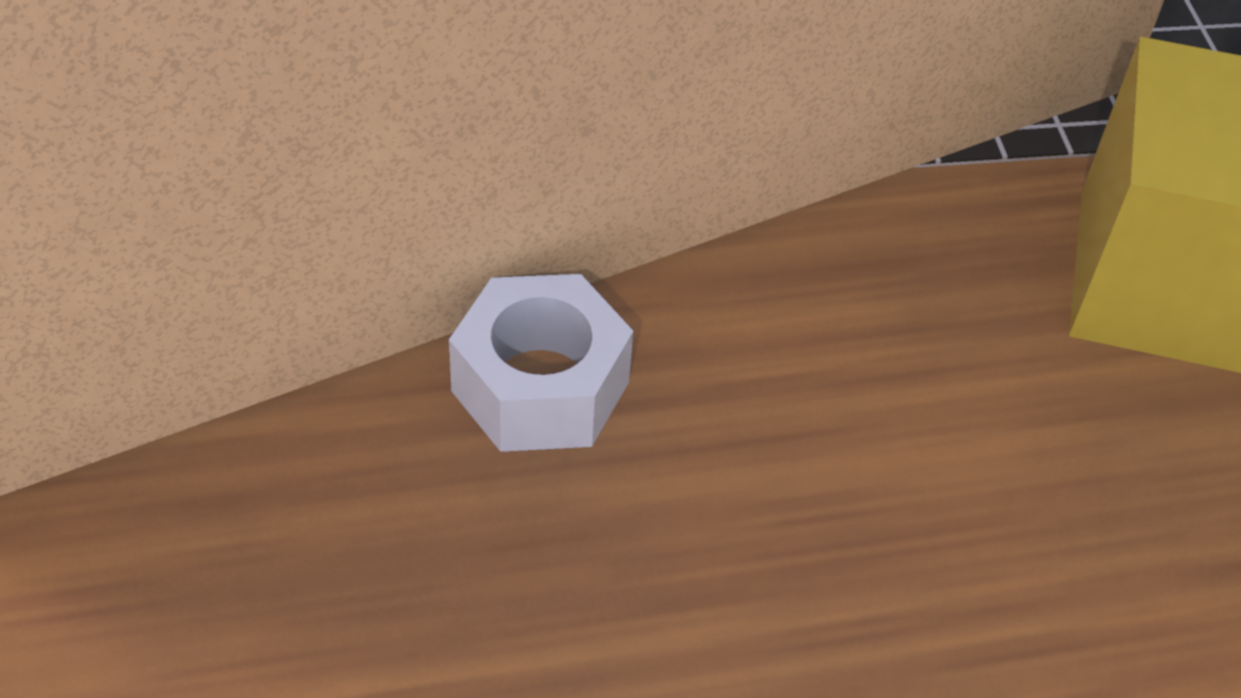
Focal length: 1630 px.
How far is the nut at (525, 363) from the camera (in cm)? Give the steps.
Physical span ≈ 3.6 cm
Edges: (450, 366), (630, 359)
Apparent span = √((630 - 450)² + (366 - 359)²) = 180 px
Depth = focal length × physical span / apparent span = 1630 × 3.6 / 180 = 32.6 cm
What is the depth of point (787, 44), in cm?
33.2
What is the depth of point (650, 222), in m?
0.35
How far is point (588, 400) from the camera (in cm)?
31.9
